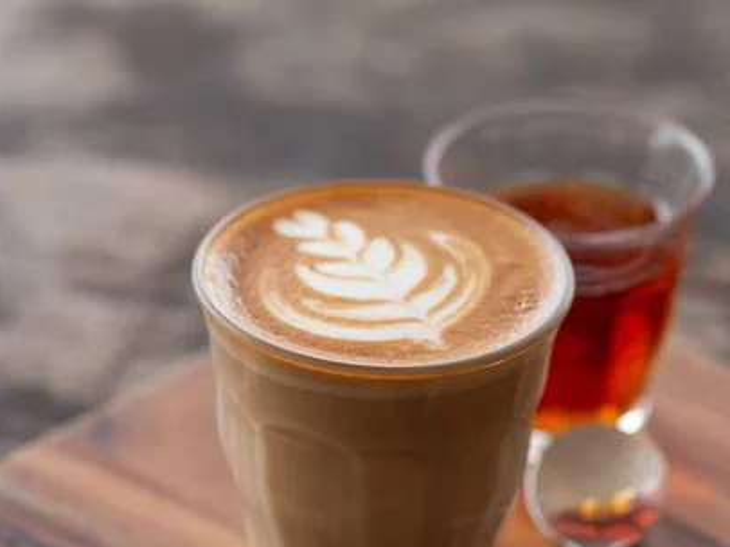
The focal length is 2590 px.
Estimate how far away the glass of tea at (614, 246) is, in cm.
71.1
